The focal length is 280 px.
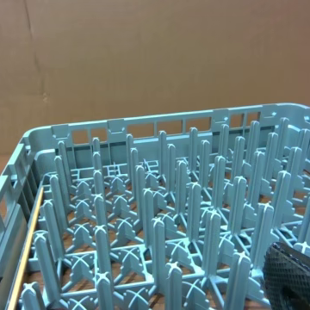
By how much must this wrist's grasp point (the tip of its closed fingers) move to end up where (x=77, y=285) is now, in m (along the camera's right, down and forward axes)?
(-0.073, 0.104, 0.195)

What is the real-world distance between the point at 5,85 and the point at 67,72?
0.429 feet

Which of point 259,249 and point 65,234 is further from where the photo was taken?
point 65,234

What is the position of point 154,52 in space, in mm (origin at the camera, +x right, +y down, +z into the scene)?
(-2, -203, 552)

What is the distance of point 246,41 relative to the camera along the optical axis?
1.859 ft

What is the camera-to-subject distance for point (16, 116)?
574 mm

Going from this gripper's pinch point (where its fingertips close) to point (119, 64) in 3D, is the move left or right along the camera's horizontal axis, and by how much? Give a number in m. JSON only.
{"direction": "left", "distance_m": 0.064}

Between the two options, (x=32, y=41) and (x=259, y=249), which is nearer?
(x=259, y=249)

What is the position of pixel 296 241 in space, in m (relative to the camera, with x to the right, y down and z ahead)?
(0.164, 0.101, 0.339)

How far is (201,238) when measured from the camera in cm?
34.1

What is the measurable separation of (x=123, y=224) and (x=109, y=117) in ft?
1.015

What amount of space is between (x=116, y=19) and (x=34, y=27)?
15.4cm

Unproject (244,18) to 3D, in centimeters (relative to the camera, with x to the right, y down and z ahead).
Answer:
(17.0, -26.1, 54.6)

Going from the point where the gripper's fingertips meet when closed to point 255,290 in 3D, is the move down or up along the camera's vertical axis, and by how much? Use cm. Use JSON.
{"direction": "down", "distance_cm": 9.2}

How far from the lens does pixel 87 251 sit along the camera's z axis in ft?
1.087

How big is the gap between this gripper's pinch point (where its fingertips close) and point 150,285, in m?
0.192

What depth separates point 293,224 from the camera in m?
0.358

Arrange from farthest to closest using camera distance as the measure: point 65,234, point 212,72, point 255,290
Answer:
point 212,72 > point 65,234 > point 255,290

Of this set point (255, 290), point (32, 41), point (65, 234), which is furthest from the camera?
point (32, 41)

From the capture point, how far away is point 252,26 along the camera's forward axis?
554 millimetres

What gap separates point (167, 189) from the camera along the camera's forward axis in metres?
0.420

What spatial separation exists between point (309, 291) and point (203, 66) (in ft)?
1.800

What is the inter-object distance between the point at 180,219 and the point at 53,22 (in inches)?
16.58

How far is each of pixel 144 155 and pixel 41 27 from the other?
0.311 m

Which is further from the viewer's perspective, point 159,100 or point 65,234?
point 159,100

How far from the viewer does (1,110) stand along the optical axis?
0.564 m

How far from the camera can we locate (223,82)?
59.7 centimetres
